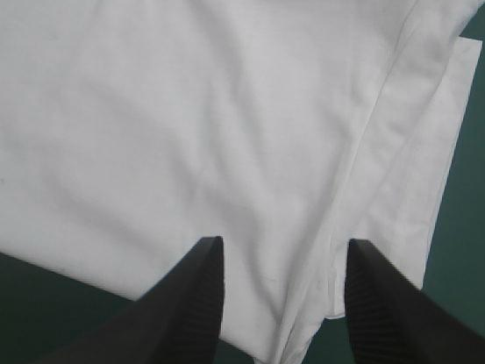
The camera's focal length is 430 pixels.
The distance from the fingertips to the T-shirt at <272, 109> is 20.0cm.
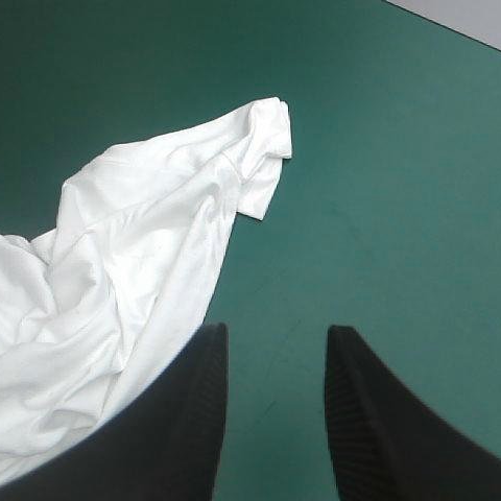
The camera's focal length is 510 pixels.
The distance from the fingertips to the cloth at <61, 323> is 29.8cm.
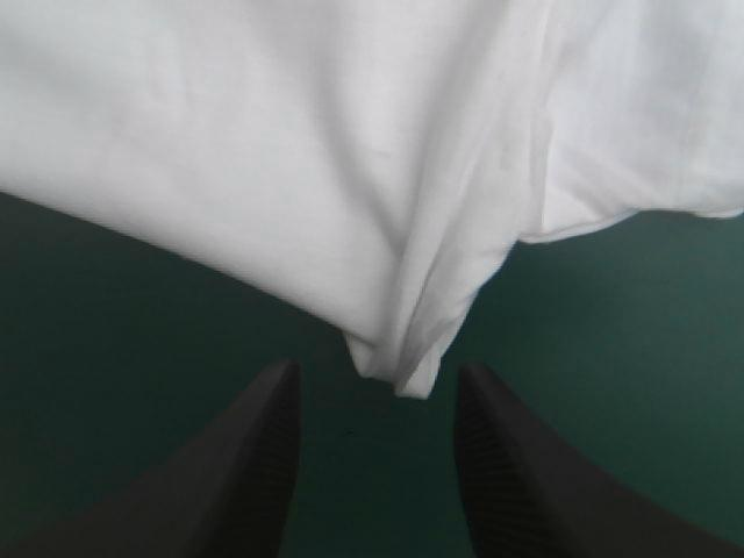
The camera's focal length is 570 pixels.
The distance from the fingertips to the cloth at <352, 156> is 6.7cm.
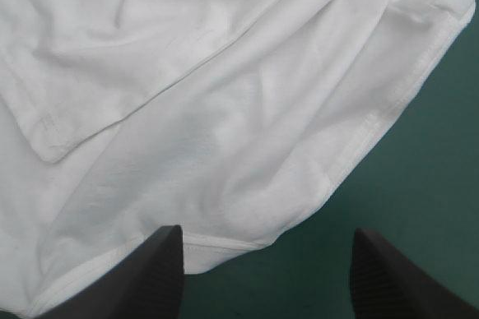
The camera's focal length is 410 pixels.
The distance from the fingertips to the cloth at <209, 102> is 16.2cm.
